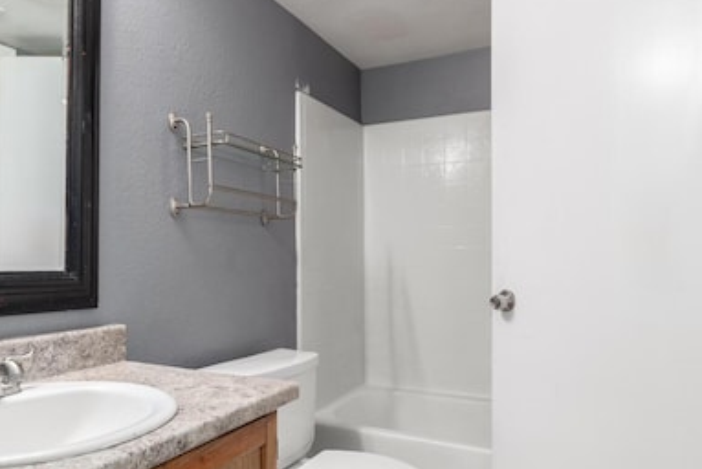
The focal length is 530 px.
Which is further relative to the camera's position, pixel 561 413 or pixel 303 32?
pixel 303 32

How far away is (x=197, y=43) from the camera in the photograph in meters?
1.74

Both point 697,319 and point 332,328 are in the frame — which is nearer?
point 697,319

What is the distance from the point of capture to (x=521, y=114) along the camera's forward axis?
5.91 feet

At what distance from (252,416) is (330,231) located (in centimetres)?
178

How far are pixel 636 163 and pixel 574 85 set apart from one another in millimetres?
308

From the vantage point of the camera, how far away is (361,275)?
3077mm

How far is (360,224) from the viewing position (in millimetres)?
3071

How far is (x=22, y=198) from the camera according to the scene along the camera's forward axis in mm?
1186

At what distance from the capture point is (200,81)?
175 centimetres

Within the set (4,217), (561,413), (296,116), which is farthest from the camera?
(296,116)

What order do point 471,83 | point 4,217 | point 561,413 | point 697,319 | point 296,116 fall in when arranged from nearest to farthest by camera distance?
point 4,217, point 697,319, point 561,413, point 296,116, point 471,83

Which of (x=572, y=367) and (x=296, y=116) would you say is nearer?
(x=572, y=367)

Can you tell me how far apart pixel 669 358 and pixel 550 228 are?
18.6 inches

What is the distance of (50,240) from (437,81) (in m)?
2.29

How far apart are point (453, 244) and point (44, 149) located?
7.05 ft

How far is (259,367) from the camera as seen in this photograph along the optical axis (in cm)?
171

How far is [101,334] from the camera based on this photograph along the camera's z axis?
1262 mm

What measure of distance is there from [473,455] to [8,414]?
171cm

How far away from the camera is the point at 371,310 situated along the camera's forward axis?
3.08m

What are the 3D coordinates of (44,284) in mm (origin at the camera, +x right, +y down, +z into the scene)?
(-726, 119, 1172)

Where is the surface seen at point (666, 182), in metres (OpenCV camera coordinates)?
(0.79, -0.13, 1.46)

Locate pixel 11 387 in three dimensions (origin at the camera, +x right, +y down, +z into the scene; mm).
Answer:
(-655, 295, 937)
